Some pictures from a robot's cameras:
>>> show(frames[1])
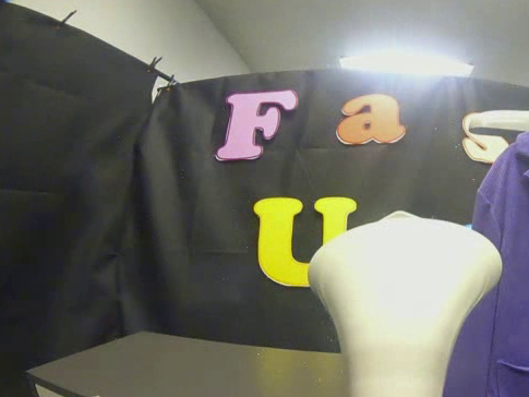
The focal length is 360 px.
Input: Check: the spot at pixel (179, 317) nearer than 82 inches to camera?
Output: yes
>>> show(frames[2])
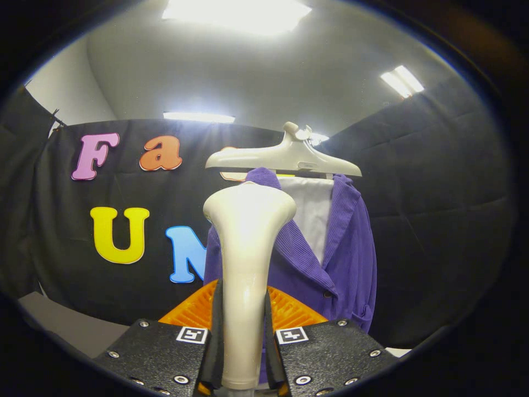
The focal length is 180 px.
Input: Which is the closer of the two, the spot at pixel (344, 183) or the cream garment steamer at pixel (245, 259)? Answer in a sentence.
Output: For the spot at pixel (344, 183) versus the cream garment steamer at pixel (245, 259), closer to the camera is the cream garment steamer at pixel (245, 259).
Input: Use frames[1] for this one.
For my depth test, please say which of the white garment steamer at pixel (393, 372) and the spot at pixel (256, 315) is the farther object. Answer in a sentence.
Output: Of the white garment steamer at pixel (393, 372) and the spot at pixel (256, 315), the one with the larger depth is the spot at pixel (256, 315).
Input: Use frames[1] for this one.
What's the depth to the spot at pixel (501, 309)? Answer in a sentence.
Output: Seen from the camera, the spot at pixel (501, 309) lies at a depth of 14.7 inches.
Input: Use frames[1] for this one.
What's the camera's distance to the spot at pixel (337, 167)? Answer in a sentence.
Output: From the lens, the spot at pixel (337, 167) is about 44.3 inches away.
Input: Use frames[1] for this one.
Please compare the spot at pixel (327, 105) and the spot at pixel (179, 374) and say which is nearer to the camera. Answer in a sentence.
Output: The spot at pixel (327, 105) and the spot at pixel (179, 374) differ in depth, and the closer of them is the spot at pixel (179, 374).
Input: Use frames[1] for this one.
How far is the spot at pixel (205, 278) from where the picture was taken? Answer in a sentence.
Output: The spot at pixel (205, 278) appears at a camera distance of 41.7 inches.
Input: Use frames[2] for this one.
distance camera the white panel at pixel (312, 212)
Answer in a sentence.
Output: The white panel at pixel (312, 212) has a depth from the camera of 13.2 inches.
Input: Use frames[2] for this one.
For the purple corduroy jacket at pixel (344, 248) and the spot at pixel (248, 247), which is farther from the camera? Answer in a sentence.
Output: When the purple corduroy jacket at pixel (344, 248) and the spot at pixel (248, 247) are compared by camera distance, the farther is the purple corduroy jacket at pixel (344, 248).
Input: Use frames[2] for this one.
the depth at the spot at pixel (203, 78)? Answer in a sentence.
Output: The distance from the camera to the spot at pixel (203, 78) comes out to 61.6 inches.
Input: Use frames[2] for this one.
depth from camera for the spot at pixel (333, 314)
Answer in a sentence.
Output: The depth of the spot at pixel (333, 314) is 10.7 inches.
